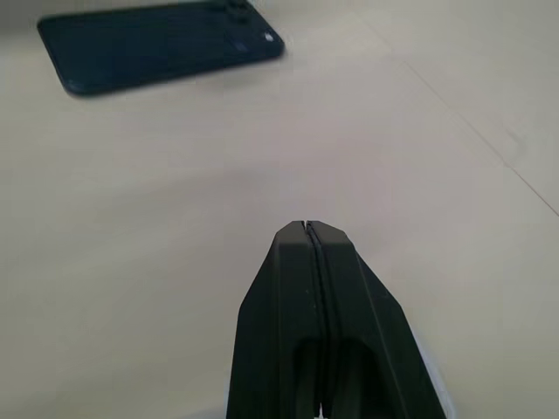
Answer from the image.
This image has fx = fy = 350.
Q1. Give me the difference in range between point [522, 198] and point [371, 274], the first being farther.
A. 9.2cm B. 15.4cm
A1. B

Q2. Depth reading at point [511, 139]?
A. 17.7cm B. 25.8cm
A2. B

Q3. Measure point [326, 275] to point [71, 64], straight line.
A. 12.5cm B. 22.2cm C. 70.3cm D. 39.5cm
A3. B

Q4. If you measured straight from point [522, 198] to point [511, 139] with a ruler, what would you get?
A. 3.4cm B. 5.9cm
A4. B

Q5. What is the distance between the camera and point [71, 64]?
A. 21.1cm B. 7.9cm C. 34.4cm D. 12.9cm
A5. A

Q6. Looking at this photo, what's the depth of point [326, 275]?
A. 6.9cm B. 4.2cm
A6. A

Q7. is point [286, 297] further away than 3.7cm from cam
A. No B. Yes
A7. B

